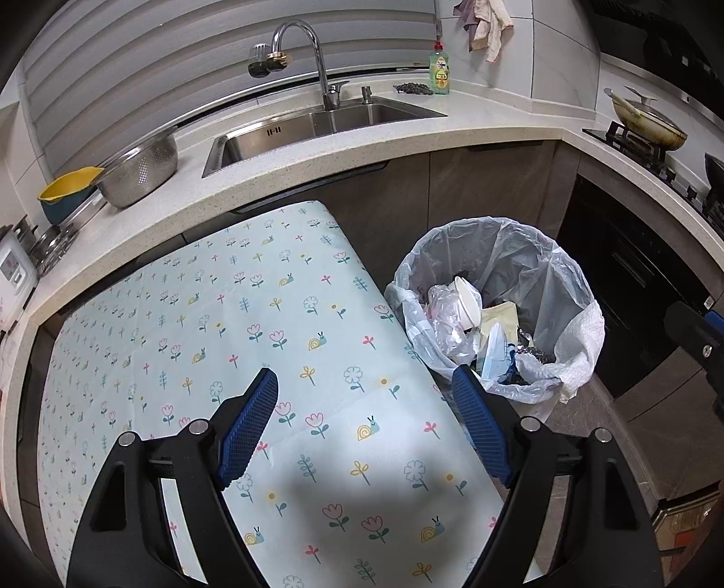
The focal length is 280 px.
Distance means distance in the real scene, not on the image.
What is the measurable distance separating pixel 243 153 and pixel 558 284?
35.32 inches

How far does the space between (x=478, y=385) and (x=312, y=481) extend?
158 mm

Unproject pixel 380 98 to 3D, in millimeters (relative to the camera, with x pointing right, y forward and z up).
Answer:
(58, 770, 654)

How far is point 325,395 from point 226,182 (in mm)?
387

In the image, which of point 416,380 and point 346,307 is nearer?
point 416,380

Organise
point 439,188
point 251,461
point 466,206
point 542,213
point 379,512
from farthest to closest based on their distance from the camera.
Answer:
point 542,213 > point 466,206 > point 439,188 > point 251,461 > point 379,512

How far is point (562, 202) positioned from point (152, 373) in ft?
3.610

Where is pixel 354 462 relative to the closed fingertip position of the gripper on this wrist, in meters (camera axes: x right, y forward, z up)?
(-0.006, 0.053, -0.094)

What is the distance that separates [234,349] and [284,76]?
3.135 feet

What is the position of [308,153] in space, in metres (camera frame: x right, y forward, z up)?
(-0.095, 0.438, 0.246)

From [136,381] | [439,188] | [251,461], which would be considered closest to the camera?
[251,461]

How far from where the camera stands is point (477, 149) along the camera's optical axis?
53.5cm

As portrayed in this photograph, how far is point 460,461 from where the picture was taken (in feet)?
0.572

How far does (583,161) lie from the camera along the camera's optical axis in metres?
0.562

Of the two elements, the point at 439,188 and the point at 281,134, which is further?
the point at 281,134

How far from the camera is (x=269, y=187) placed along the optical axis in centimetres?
42.2

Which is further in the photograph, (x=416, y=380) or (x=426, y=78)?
(x=426, y=78)

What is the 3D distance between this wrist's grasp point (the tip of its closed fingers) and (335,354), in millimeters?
124

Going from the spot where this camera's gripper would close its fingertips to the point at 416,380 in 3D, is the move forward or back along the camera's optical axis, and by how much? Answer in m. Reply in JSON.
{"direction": "forward", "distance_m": 0.094}

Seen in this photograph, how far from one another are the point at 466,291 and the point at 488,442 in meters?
0.333

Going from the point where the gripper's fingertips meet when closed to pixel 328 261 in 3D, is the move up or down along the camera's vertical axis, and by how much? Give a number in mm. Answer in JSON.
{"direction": "up", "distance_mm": 74}

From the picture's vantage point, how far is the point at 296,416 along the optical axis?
0.214m

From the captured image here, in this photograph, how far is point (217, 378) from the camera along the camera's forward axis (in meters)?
0.243

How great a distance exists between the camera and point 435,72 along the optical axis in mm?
741

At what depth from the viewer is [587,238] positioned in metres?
0.677

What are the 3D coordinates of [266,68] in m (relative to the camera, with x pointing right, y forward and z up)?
(-0.234, 0.480, 0.545)

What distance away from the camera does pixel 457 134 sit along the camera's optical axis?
483mm
